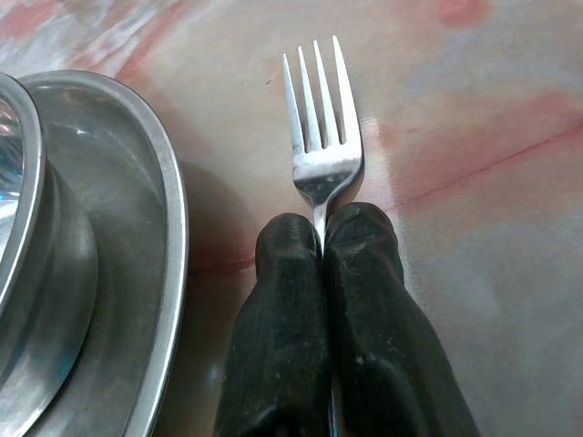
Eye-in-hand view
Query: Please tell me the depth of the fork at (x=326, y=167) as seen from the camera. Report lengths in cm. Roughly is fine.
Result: Depth: 12 centimeters.
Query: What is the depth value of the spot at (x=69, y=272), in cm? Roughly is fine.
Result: Looks like 11 centimeters.
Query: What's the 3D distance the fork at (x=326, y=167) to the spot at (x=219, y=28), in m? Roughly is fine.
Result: Around 0.11 meters.
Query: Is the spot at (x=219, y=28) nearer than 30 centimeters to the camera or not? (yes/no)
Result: yes
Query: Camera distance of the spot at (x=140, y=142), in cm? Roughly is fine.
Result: About 12 centimeters.
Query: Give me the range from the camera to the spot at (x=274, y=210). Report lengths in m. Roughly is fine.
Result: 0.12 meters from the camera.
